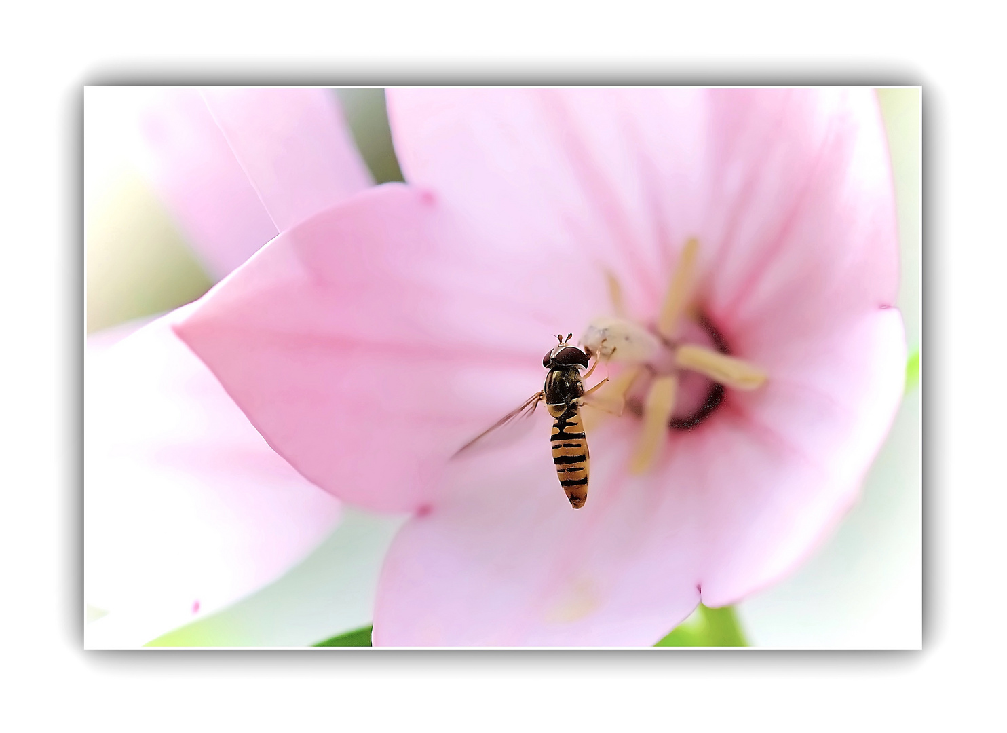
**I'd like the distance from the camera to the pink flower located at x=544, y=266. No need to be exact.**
11 centimeters.

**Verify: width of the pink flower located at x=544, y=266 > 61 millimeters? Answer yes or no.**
No.

